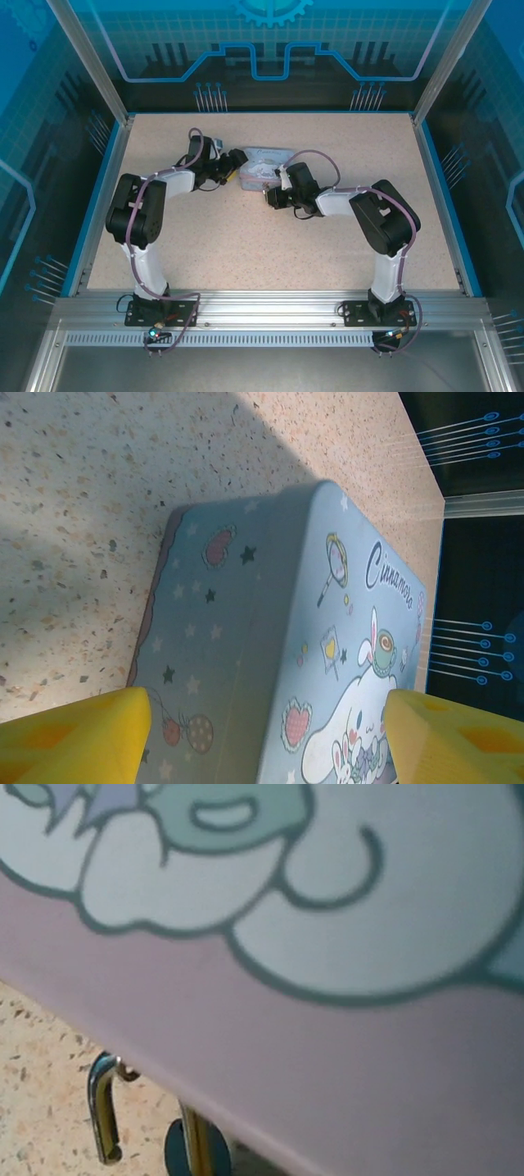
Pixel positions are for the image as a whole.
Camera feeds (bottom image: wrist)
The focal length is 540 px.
The camera sees the padlock at (198,1168) at a depth of 9cm.
Of pixel (194,1068) and pixel (13,1029), the more distant from the viewpoint is pixel (13,1029).
The distance from the camera to pixel (265,906) comes out to 4cm.
Measured from the camera, pixel (62,875) is 5cm away.
Out of pixel (277,942) and pixel (40,1174), closest to the camera is pixel (277,942).
From where the picture was taken, pixel (47,855) is about 5cm away.
The 3D distance between the padlock at (198,1168) and pixel (13,1029) comes to 9cm.
As the crow flies, pixel (265,906) to pixel (62,875) is 2cm.
